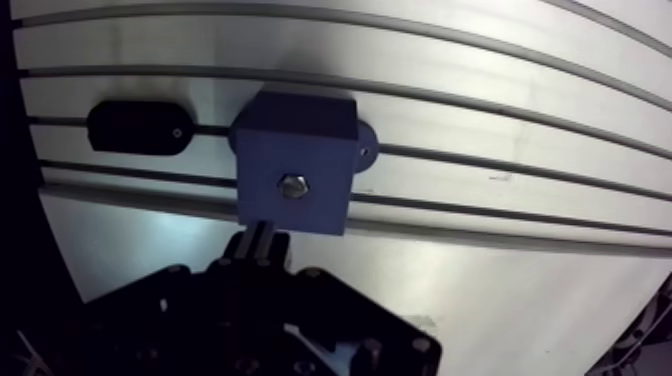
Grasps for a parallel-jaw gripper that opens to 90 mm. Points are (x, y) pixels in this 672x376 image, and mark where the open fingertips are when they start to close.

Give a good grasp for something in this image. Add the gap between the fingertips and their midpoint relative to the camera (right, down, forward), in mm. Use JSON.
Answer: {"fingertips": [[135, 90], [143, 158]], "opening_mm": 64, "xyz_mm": [-163, -62, 291]}

